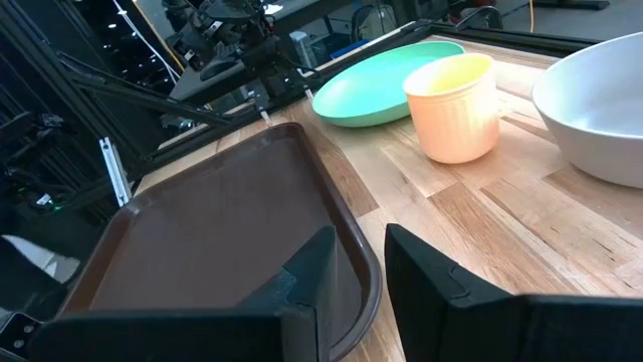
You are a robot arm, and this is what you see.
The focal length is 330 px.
The tray located at (186,247) is placed, relative to the green plate located at (360,100), to the left in this shot.
The way the green plate located at (360,100) must go, vertically in the frame, to land at the tray located at (186,247) is down.
Since the tray located at (186,247) won't move, the cup must go to the left in the image to meet it.
Toward the tray located at (186,247), the cup must move in the image in this vertical direction: down.
depth from camera, the cup vs the green plate located at (360,100): closer
